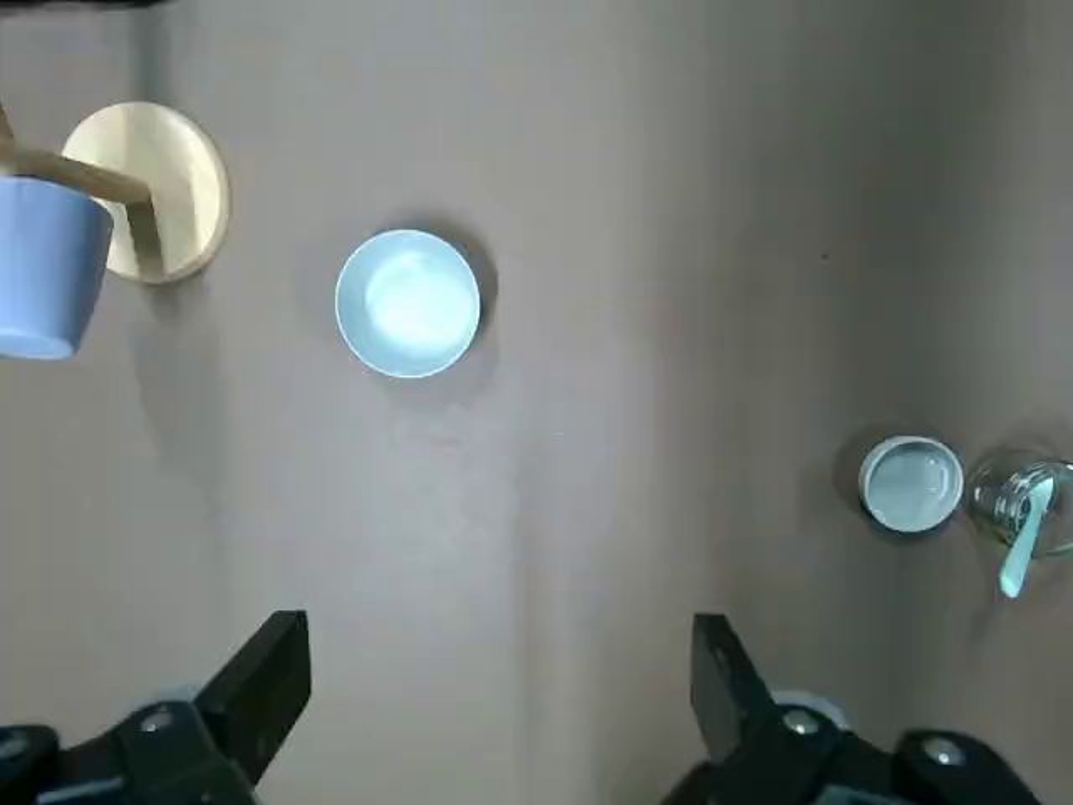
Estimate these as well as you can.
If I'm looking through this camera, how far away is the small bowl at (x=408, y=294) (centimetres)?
56.8 cm from the camera.
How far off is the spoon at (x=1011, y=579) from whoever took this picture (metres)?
Estimated at 0.478 m.
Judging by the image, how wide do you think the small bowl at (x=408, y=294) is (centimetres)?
Probably around 12.2 cm.
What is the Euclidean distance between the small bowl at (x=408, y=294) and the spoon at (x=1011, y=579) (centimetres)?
Around 52.5 cm.
